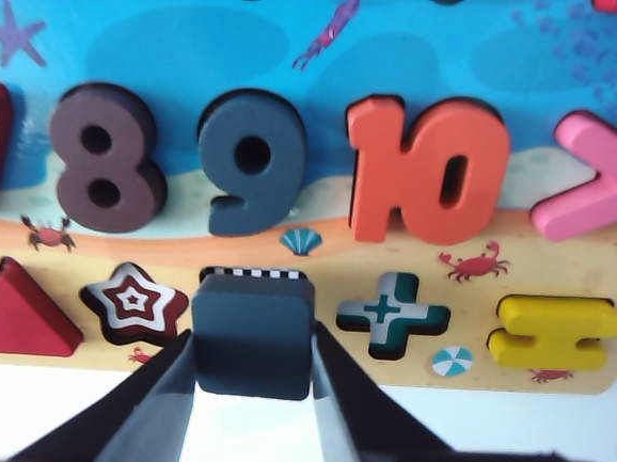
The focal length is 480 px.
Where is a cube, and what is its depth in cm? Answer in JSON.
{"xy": [252, 330], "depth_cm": 11.7}
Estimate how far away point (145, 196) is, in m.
0.130
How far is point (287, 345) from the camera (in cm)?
11.7
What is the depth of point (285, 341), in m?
0.117
